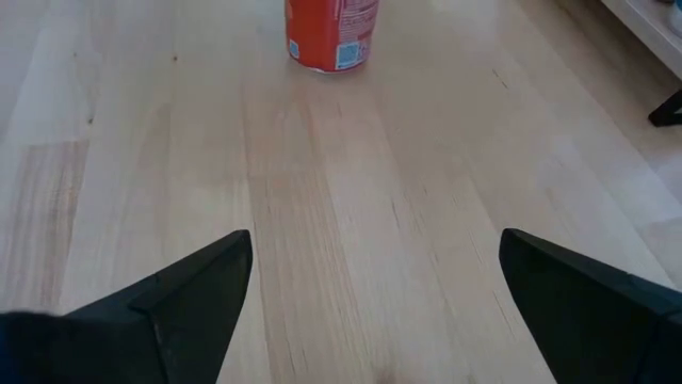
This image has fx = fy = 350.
Please give the horizontal and the vertical move that line up the jaws with the can located at (330, 25). Write numbers in words. left: two centimetres; up: eight centimetres
Along the gripper's pointing direction, would the can located at (330, 25) lie beyond a 40 centimetres advance? Return a boolean. false
